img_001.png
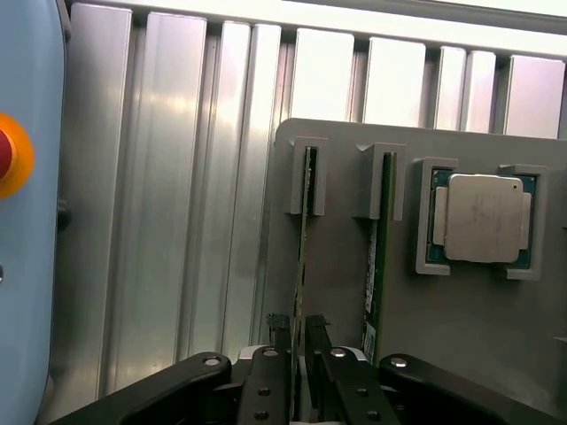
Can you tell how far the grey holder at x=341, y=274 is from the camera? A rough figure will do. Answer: 182 millimetres
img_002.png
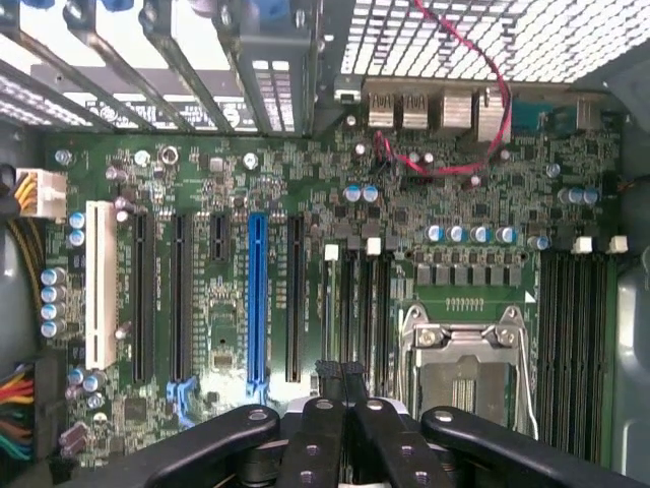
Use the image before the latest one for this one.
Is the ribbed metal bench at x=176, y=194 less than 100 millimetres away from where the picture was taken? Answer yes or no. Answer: No
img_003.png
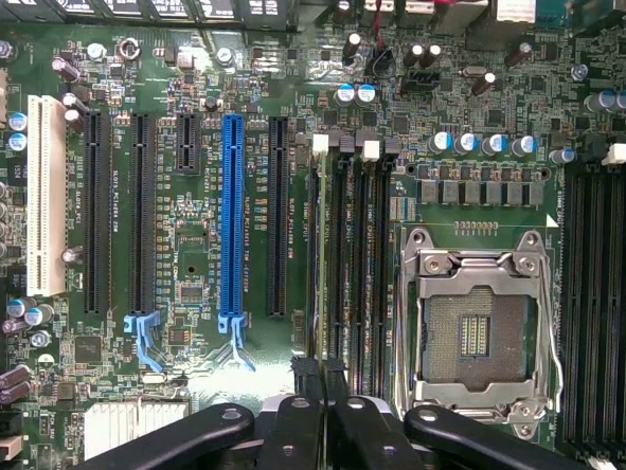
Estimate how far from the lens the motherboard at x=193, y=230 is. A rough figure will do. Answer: 193 millimetres
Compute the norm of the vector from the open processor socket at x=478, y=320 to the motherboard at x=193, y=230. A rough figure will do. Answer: 142 millimetres
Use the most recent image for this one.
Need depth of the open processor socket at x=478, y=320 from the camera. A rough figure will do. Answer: 201 millimetres
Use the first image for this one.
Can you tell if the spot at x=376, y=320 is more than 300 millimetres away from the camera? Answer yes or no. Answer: No
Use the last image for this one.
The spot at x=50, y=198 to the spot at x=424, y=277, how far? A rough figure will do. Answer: 170 millimetres
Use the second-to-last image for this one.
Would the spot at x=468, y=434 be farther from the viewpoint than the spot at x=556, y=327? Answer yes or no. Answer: No
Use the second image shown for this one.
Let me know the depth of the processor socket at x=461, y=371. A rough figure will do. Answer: 224 millimetres
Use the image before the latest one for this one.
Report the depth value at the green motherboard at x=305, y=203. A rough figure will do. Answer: 221 millimetres
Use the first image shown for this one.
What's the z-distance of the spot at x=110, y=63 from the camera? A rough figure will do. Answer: 182 millimetres
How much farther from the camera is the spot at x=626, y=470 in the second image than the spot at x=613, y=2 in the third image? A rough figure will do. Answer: 42 millimetres
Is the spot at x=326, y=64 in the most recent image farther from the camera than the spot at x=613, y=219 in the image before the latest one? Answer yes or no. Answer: No
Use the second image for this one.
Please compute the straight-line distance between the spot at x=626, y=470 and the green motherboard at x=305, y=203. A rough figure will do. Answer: 237 millimetres
